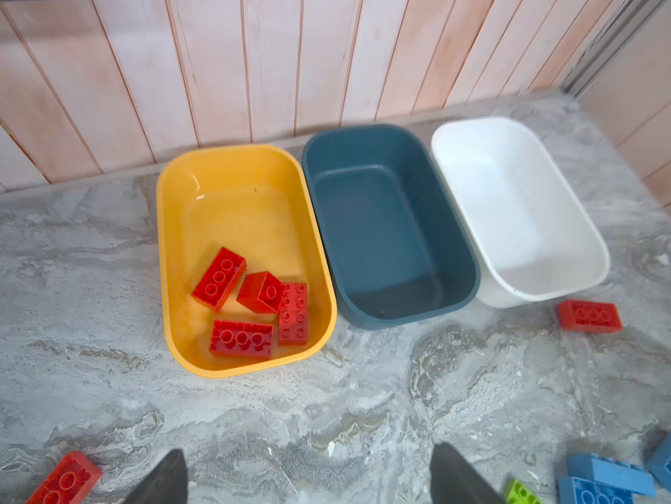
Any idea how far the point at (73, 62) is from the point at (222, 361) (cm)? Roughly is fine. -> 33
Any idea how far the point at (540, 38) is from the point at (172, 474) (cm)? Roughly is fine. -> 71
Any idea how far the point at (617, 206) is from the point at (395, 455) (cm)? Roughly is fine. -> 50
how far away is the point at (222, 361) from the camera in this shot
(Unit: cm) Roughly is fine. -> 33
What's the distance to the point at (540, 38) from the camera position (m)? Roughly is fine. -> 0.57
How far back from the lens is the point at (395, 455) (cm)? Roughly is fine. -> 33
